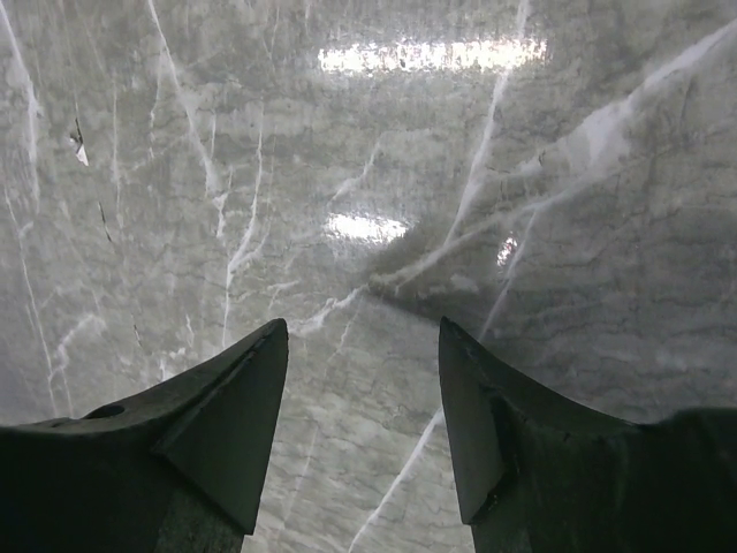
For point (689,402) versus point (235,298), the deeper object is point (235,298).
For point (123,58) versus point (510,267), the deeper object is point (123,58).
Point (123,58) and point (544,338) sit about 19.2 cm from each other.
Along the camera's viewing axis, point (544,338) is 13.3 cm out.
